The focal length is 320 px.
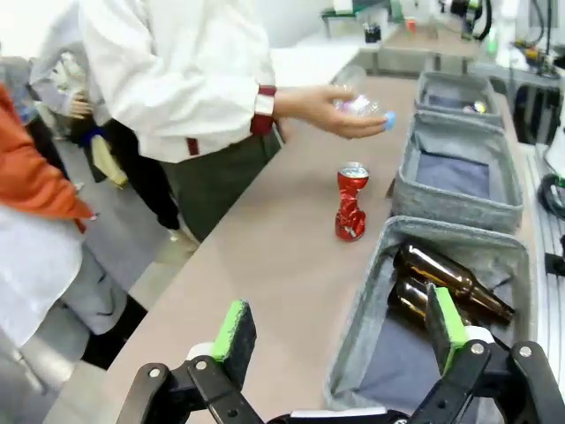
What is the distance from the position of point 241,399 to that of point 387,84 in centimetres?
111.6

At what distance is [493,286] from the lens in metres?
0.391

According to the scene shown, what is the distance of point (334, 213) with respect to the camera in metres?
0.593

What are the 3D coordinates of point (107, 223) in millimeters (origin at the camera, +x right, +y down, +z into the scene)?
(-1304, 52, 2122)

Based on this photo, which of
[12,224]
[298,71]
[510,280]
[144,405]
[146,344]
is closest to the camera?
[144,405]

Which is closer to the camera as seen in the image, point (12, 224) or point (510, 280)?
point (510, 280)

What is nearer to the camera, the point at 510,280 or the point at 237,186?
the point at 510,280

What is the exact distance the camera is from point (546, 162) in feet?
2.451

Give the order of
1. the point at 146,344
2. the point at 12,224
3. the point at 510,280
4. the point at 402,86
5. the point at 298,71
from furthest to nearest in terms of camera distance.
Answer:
the point at 298,71 > the point at 402,86 > the point at 12,224 > the point at 146,344 > the point at 510,280

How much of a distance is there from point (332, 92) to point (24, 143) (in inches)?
27.03

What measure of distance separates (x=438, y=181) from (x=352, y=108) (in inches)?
9.23

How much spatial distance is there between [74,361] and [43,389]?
0.986 metres

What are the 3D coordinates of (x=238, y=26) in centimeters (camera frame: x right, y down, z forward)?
(-9.4, -40.3, 59.1)

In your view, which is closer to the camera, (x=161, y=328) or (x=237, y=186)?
(x=161, y=328)

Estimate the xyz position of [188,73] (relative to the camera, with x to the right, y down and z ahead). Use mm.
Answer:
(-176, -265, 534)

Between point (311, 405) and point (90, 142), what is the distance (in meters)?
2.391

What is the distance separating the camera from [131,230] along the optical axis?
6.636 feet

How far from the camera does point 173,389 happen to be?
9.3cm

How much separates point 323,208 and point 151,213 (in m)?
1.814

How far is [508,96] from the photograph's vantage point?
1.486 metres

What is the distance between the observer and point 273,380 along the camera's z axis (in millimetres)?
385

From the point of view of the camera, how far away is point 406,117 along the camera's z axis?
0.821 metres

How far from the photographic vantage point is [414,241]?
0.432m
